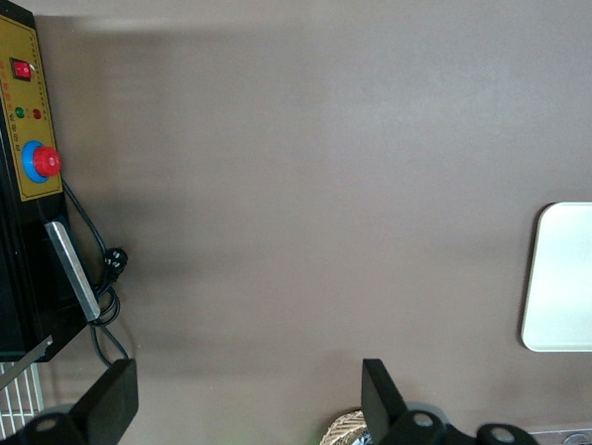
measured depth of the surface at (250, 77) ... 56.5 cm.
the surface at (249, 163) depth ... 58.9 cm.
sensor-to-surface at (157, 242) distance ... 61.2 cm.
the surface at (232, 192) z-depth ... 59.7 cm.
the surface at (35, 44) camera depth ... 52.7 cm.
